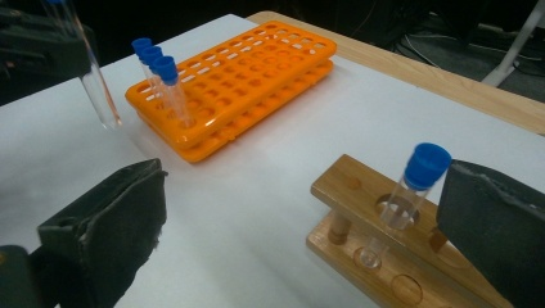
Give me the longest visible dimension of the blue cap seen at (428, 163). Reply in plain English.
That's around 2.2cm.
